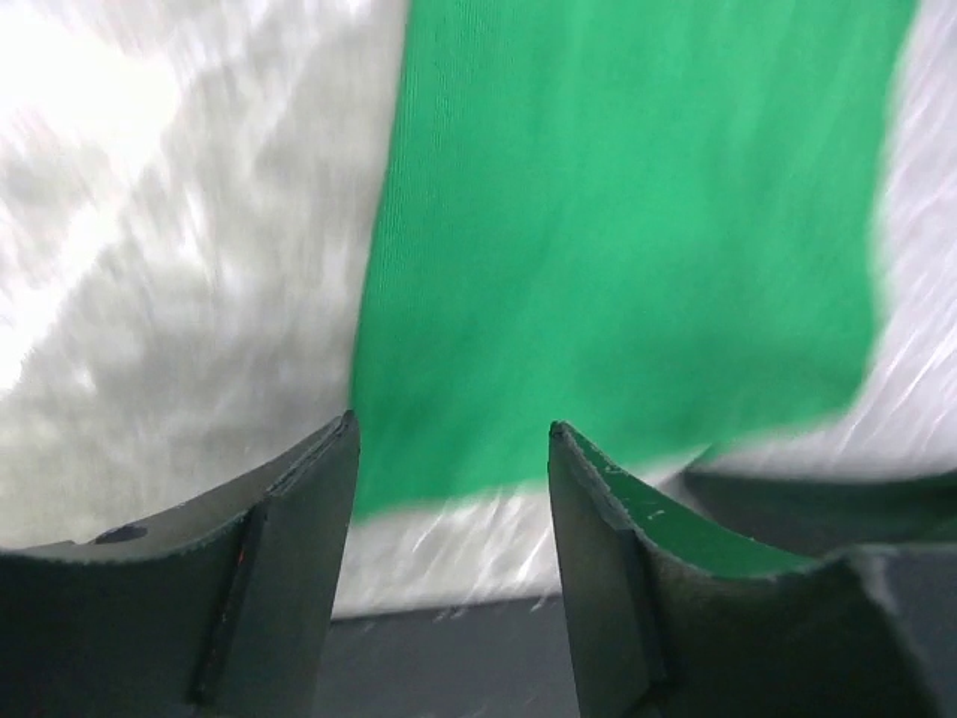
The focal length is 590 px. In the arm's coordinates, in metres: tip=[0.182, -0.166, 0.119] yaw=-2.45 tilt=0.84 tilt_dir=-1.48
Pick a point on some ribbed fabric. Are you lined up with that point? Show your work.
Ribbed fabric: pixel (622, 243)
Going straight down, the gripper lands at: (321, 354)
Offset right in the picture ≈ 0.156 m
Offset up in the picture ≈ 0.045 m
Picture right, in the arm's axes = (cos(yaw), sin(yaw)) = (cos(-2.45), sin(-2.45)) = (-0.770, -0.638)
Picture up, in the arm's axes = (-sin(yaw), cos(yaw)) = (0.638, -0.770)
Move = offset right * picture right + offset up * picture up = 0.156 * (-0.770, -0.638) + 0.045 * (0.638, -0.770) = (-0.091, -0.134) m
New position = tip + move = (0.182, -0.166) + (-0.091, -0.134) = (0.091, -0.300) m
Length of the move = sqrt((-0.091)^2 + (-0.134)^2) = 0.162 m
Lined up (within 0.02 m)? 0.162 >= 0.02, so no
